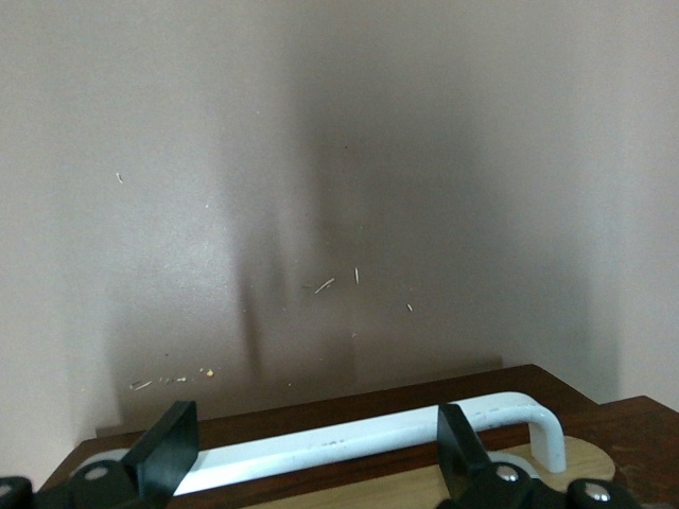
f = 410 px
Query: Does the white handle seen at column 372, row 441 lie beyond 3 inches of the camera?
Result: Yes.
Query: How far back from the lens is the surface at column 462, row 368? Reply in plain English.
Result: About 12.6 inches.
